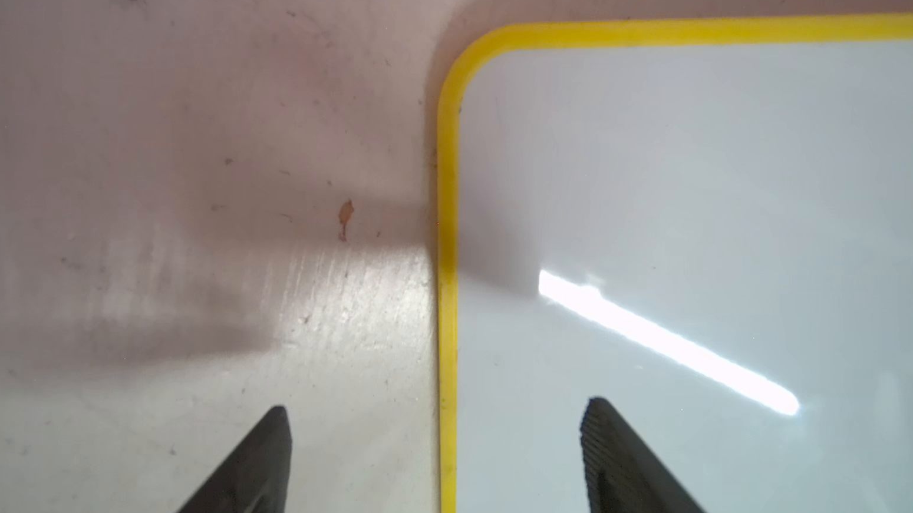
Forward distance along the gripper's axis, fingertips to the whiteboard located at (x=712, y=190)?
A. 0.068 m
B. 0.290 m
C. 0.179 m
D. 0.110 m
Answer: A
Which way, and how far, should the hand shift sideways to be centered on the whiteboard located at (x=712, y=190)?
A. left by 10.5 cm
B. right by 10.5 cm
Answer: B
